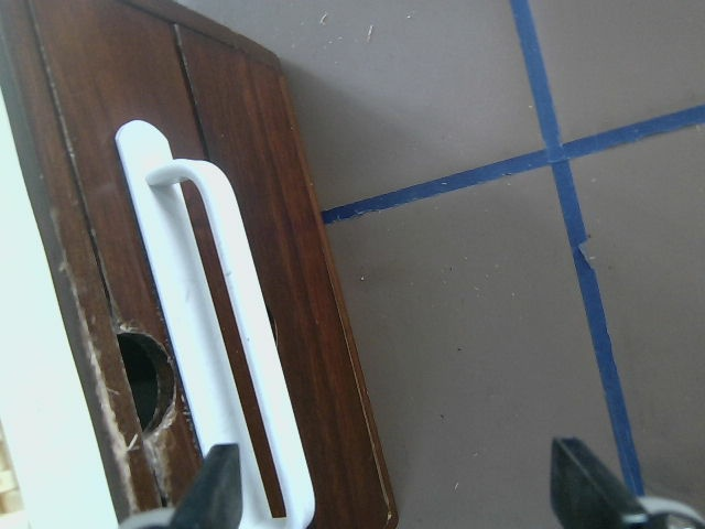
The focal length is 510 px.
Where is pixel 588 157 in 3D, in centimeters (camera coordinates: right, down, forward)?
(13.6, -6.3, 29.6)

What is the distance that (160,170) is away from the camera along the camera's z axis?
205mm

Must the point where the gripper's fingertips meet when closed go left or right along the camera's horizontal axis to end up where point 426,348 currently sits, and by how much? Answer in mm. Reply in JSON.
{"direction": "right", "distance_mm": 37}

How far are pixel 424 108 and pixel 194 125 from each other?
0.488 ft

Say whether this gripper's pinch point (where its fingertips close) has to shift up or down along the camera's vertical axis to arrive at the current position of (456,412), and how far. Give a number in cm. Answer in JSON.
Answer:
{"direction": "down", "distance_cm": 4.1}

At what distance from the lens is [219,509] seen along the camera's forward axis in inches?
4.85

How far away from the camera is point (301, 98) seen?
1.178 feet

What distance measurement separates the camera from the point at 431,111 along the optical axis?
327mm

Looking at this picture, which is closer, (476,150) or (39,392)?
(39,392)

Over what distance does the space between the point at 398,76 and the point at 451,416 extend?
228 mm

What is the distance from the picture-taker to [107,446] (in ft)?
0.576

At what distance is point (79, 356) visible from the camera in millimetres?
174

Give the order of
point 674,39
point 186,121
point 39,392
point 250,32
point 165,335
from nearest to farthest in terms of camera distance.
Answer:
1. point 39,392
2. point 165,335
3. point 186,121
4. point 674,39
5. point 250,32

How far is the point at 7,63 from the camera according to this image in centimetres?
17.0

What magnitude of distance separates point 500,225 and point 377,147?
0.096 meters

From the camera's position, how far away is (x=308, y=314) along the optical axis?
0.315 meters

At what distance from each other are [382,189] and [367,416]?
158 mm

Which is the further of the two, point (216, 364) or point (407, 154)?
point (407, 154)

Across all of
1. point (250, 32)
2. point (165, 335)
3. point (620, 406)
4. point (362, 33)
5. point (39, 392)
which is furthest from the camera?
point (250, 32)

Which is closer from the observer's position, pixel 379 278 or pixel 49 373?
pixel 49 373

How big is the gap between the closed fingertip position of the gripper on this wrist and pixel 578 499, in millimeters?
55

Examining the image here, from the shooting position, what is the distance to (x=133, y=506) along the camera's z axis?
17.7 centimetres

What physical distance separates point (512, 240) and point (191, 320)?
0.655ft

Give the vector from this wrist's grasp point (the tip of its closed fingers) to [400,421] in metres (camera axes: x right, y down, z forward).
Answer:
(0.021, 0.052, 0.201)

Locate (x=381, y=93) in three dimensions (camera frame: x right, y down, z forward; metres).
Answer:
(0.018, -0.114, 0.337)

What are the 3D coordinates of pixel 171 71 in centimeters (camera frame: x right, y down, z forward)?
(-8.7, -9.4, 24.4)

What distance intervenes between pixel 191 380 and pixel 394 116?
21.4 centimetres
